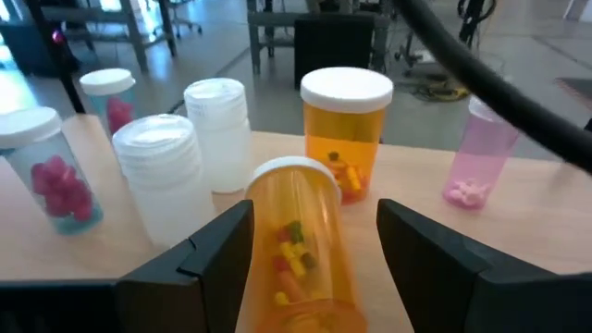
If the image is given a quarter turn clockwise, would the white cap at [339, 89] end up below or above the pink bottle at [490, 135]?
Above.
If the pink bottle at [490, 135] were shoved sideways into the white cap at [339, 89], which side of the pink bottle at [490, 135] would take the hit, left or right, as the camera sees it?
Left.
